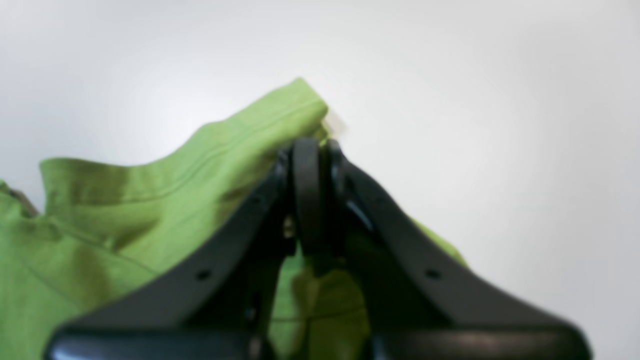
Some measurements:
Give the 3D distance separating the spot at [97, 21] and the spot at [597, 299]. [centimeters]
28.8
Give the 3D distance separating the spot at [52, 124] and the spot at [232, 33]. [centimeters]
11.0
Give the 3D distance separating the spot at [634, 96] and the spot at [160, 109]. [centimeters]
24.0
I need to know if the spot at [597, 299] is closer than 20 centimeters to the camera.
yes
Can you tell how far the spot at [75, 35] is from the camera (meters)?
0.156
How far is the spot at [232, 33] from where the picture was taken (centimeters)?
15.2
